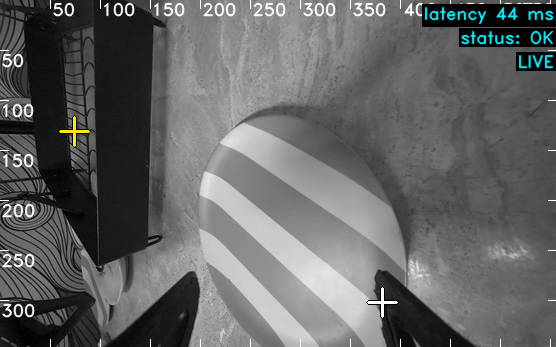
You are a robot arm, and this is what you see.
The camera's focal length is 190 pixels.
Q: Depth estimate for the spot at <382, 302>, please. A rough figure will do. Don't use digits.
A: ninety-six millimetres
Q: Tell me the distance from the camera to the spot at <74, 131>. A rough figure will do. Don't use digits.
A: four hundred forty-eight millimetres
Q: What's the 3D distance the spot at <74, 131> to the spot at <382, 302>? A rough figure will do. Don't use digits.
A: six hundred fifty-five millimetres
